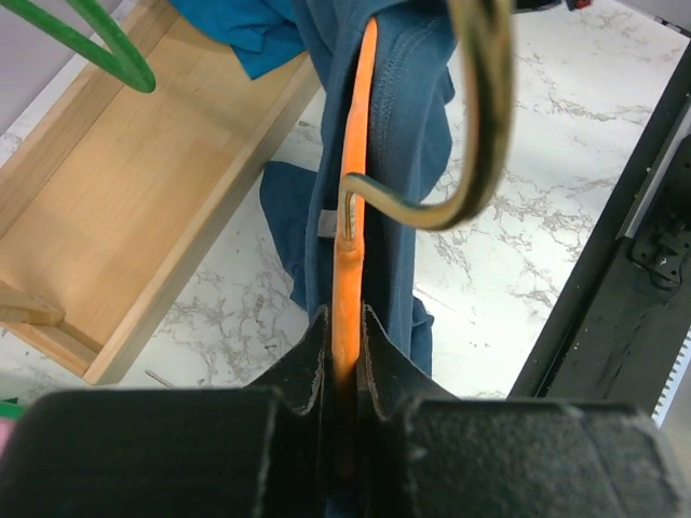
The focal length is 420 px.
depth at the surface at (107,128)	0.537 meters
the surface at (57,367) or the surface at (324,369) farther away	The surface at (57,367)
the surface at (104,354) z-depth	0.433 meters
depth of the surface at (479,310)	0.503 meters
the surface at (244,289) distance to camera	0.503 meters
the surface at (132,353) observed depth	0.466 meters
